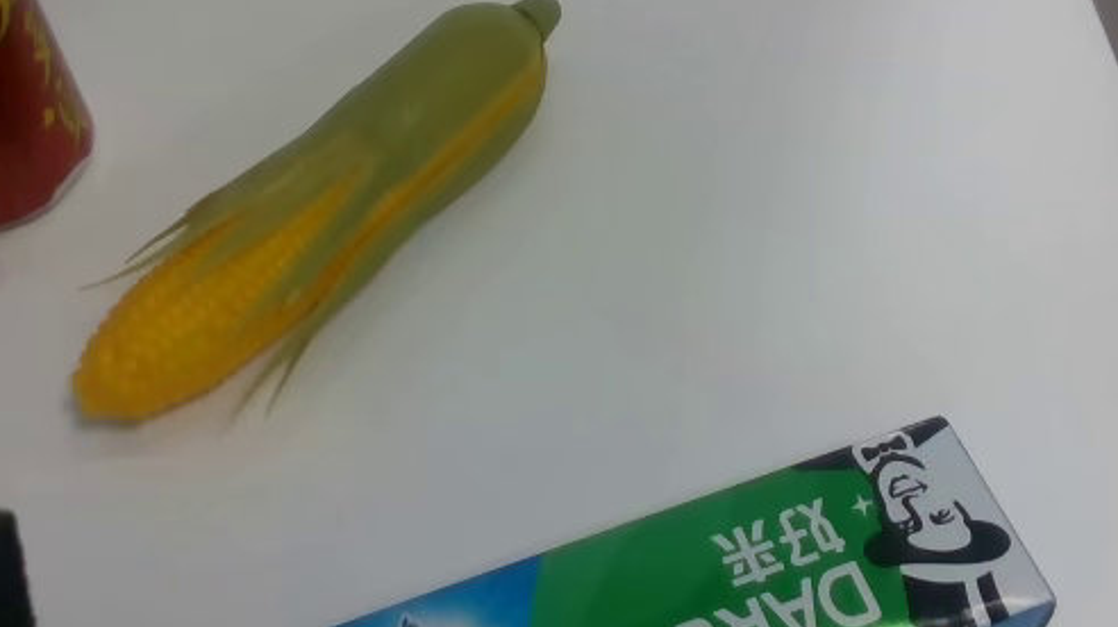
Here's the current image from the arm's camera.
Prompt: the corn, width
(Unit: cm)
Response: Approx. 5.0 cm

